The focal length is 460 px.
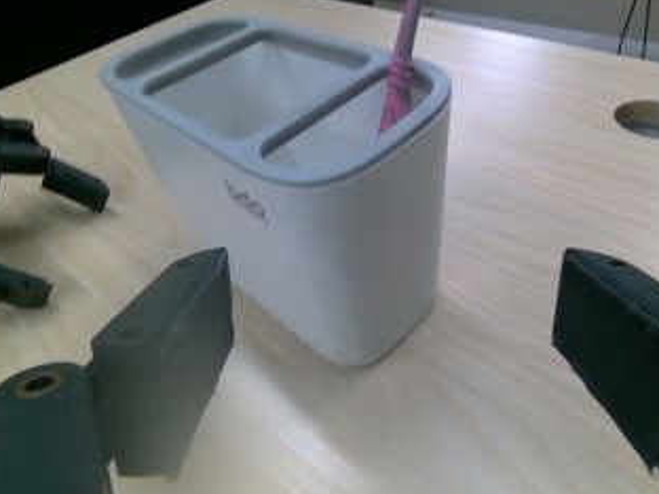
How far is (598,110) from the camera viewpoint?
1.059ft

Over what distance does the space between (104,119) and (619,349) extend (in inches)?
17.66

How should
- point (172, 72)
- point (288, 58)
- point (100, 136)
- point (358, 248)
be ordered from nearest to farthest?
point (358, 248) → point (172, 72) → point (288, 58) → point (100, 136)

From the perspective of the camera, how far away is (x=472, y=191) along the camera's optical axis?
28.3 centimetres

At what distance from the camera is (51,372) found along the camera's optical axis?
6.4cm

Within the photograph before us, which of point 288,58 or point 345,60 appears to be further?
point 288,58

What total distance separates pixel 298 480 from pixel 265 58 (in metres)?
0.189

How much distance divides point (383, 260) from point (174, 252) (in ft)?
0.543

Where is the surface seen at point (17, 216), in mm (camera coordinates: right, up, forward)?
(-219, 22, 335)

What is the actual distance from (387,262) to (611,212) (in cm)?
16.7

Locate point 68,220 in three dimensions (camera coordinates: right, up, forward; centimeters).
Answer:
(-17.8, 1.8, 32.3)

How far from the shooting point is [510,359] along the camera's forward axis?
0.202 meters

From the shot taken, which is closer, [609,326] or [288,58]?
[609,326]

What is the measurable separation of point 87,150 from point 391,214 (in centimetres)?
32.8

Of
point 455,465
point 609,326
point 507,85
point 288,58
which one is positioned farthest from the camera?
point 507,85

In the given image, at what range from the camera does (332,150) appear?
0.681ft

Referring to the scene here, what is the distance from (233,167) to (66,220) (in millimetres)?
235

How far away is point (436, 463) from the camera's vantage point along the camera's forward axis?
17.7 cm

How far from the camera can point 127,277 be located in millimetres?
275

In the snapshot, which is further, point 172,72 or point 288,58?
point 288,58

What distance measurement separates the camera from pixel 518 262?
0.239 m

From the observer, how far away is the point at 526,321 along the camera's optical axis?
21.3cm

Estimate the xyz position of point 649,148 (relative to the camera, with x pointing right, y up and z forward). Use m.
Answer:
(0.209, 0.064, 0.287)
